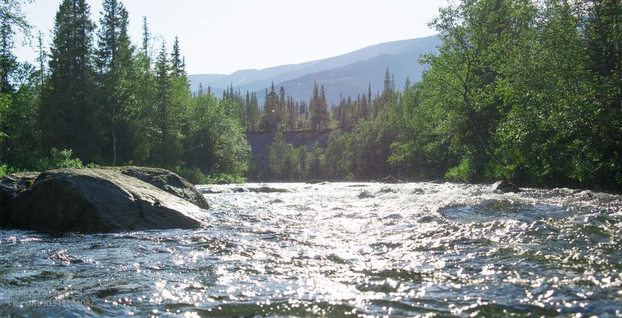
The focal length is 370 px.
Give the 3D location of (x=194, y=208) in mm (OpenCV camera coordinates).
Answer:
(-3217, 1369, 10352)

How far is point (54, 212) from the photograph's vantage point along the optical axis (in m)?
8.43

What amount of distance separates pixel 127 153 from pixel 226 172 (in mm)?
16166

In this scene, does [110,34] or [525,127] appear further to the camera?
[110,34]

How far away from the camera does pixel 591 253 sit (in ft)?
17.5

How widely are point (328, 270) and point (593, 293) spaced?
2901mm

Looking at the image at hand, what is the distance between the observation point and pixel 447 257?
5465mm

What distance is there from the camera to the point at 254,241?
702 cm

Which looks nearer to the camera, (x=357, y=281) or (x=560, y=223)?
(x=357, y=281)

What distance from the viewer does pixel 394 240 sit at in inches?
269

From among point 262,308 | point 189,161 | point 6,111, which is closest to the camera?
point 262,308

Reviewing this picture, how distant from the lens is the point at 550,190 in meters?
15.4

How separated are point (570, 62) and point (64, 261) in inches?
728

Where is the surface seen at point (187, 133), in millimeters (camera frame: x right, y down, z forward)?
(-16730, -3429, 50906)

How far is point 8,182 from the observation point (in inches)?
378

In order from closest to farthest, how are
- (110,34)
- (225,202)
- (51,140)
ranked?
(225,202) → (51,140) → (110,34)

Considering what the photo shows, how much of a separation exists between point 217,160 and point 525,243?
162ft

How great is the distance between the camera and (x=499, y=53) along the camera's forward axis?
22.6 m

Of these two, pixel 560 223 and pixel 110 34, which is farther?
pixel 110 34

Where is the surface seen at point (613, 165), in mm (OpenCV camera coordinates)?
(10458, 221, 12953)

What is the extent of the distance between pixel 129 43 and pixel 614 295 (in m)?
50.7

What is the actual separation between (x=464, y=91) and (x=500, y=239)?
20.2 meters

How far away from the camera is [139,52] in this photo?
156 ft
